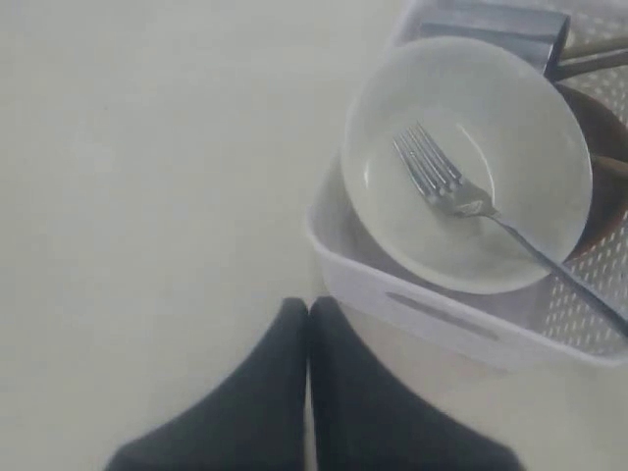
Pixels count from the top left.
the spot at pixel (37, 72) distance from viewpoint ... 0.379 metres
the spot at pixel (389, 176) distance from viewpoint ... 0.273 metres
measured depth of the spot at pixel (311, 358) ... 0.096 metres
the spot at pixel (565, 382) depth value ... 0.275 metres
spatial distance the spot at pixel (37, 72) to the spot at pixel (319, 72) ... 0.219 metres
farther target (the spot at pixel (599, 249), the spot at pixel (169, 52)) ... the spot at pixel (169, 52)
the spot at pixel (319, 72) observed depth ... 0.378 metres
